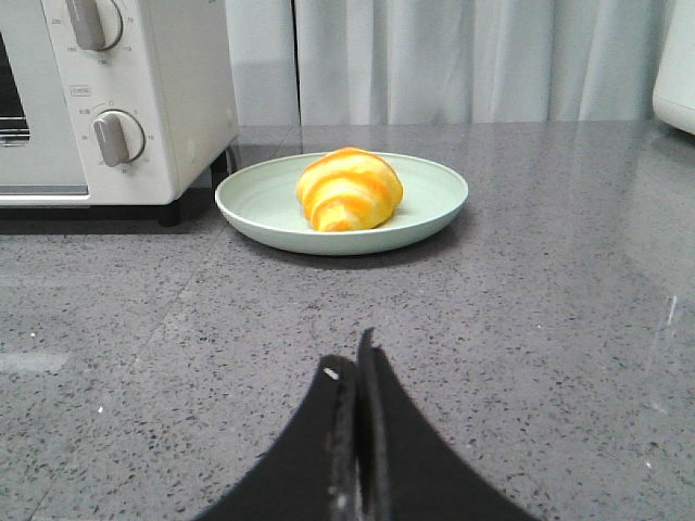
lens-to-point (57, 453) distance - 8.5 in.
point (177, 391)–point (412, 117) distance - 22.4 in.
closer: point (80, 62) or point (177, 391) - Point (177, 391).
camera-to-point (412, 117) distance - 28.8 in.
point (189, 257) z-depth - 14.8 in.
